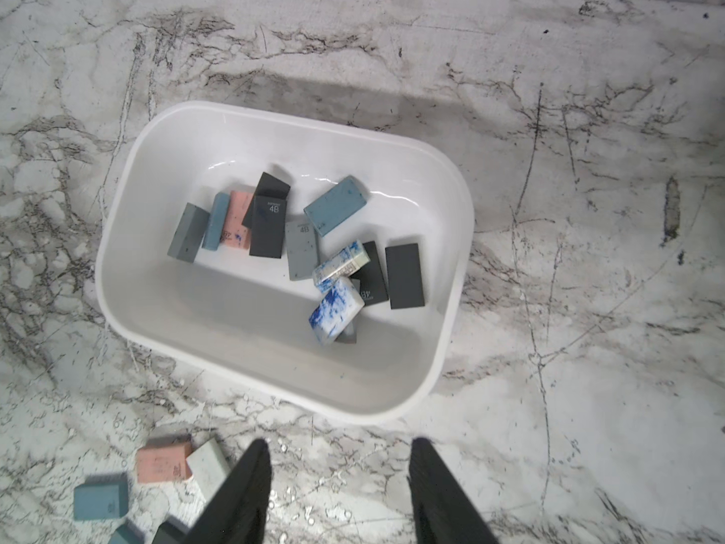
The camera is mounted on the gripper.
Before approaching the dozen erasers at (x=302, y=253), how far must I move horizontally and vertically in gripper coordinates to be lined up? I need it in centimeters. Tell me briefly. Move 3 centimetres left and 2 centimetres down.
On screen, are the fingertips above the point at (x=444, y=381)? No.
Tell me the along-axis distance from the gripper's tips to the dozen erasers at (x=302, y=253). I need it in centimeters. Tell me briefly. I'd say 19 centimetres.
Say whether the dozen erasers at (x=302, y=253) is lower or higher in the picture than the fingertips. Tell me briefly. In the picture, the dozen erasers at (x=302, y=253) appears higher than the fingertips.
